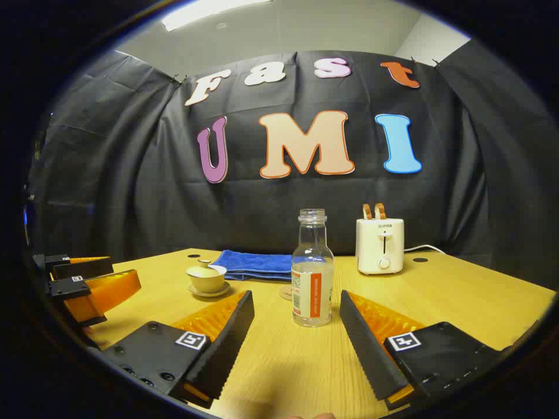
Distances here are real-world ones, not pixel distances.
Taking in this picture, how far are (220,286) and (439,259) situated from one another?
2.284 ft

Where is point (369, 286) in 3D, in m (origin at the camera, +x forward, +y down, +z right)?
(0.372, 0.210, 0.212)

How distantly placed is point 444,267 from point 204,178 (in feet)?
3.420

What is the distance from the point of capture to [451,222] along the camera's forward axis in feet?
1.697

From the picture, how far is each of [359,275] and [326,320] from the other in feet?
0.898

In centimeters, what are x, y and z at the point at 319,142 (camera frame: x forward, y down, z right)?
(67.7, -30.4, 15.4)

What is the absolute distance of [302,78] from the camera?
2.387ft

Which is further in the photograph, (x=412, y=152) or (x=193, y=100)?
(x=193, y=100)

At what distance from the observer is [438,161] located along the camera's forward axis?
534 millimetres

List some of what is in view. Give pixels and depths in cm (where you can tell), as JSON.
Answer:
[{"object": "coaster", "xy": [285, 293], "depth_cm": 37.1}, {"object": "water bottle", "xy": [311, 270]}, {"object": "white toaster", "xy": [380, 245], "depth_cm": 42.3}, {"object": "teacup", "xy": [207, 279], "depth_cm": 33.1}]

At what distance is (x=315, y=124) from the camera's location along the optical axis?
2.240ft

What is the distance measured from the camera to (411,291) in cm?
29.1

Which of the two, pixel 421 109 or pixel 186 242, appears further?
pixel 186 242

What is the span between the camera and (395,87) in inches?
23.29

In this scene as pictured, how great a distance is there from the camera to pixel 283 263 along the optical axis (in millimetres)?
526

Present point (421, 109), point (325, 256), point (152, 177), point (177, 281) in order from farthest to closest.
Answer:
point (152, 177)
point (421, 109)
point (177, 281)
point (325, 256)

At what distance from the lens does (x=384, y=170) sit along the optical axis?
0.616 meters

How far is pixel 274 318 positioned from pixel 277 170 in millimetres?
594
